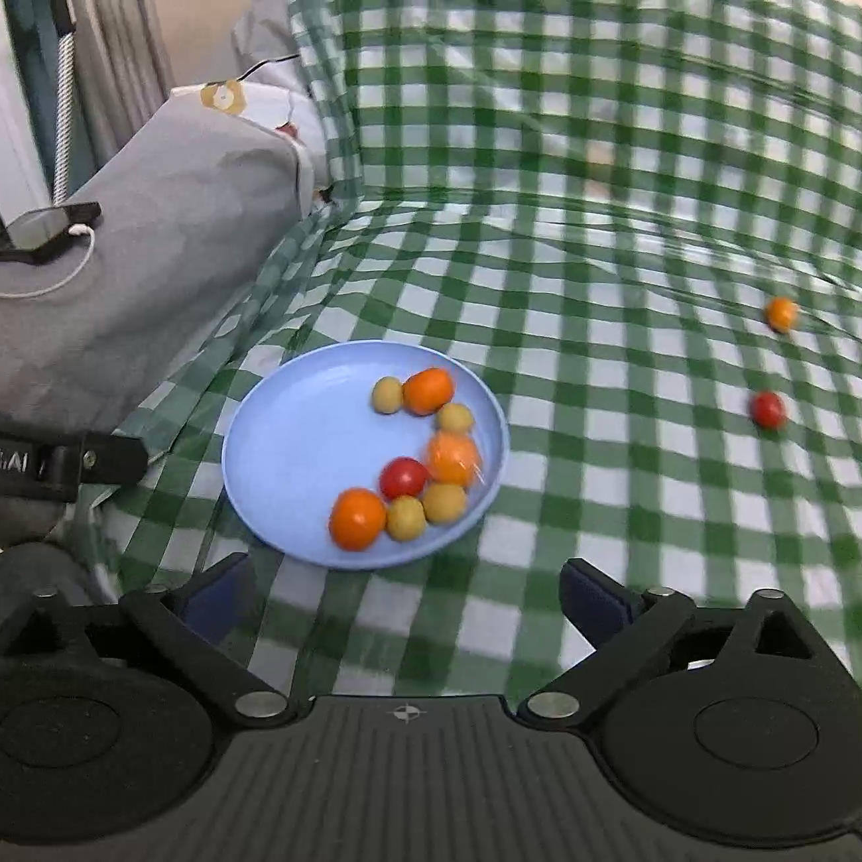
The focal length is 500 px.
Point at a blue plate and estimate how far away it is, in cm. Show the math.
Pixel: (307, 435)
Opposite edges: (222, 455), (506, 455)
Size in the image = 506 - 222 = 284 px
Real size ≈ 19.6 cm
Depth = focal length · real size / size in the image = 500 · 19.6 / 284 = 34.5 cm
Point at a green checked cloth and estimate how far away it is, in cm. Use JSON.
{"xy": [576, 199], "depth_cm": 57.7}
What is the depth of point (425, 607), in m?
0.28
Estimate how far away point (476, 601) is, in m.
0.28
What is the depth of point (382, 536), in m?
0.31
